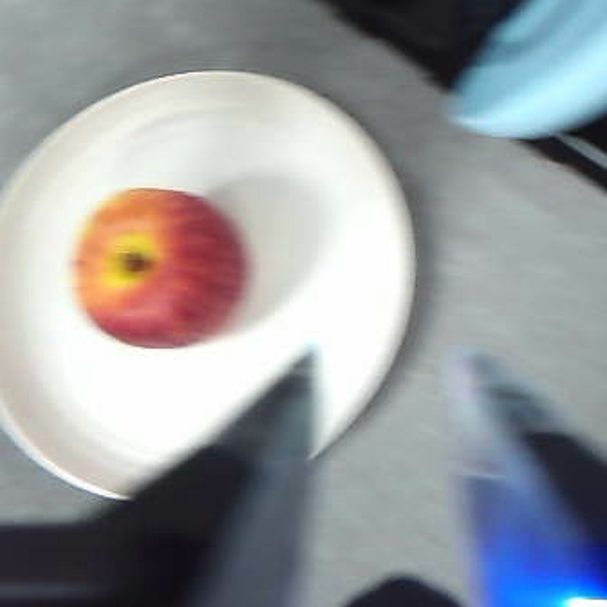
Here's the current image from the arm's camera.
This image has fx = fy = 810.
[request] gripper aperture needed for the apple at (161, 261)? Tell me briefly.
[reply] Looks like 2.7 in.
[request] camera to the apple at (161, 261) distance pls
Answer in a sentence.
[reply] I'd estimate 13.0 in.
